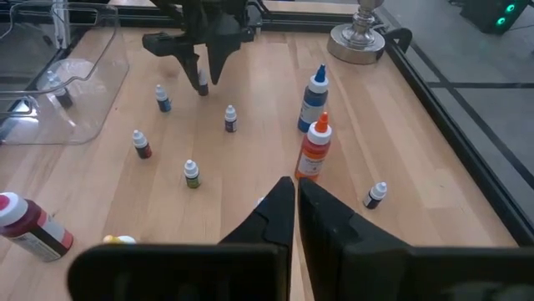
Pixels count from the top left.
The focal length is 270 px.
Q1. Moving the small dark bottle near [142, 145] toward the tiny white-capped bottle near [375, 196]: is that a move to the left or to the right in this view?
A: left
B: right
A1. B

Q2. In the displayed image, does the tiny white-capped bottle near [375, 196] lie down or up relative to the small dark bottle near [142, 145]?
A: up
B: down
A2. B

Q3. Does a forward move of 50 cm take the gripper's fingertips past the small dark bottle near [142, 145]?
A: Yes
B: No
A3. A

